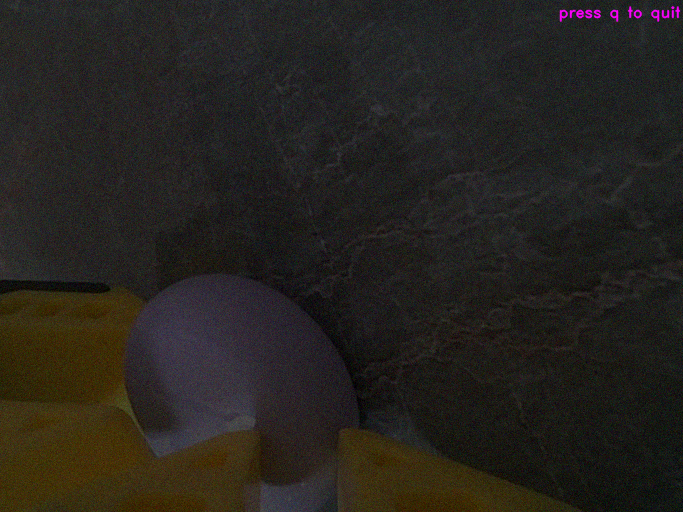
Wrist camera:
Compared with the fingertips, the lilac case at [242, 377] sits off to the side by 0.9 cm left.
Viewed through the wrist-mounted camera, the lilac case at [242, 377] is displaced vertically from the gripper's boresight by 1.2 cm up.
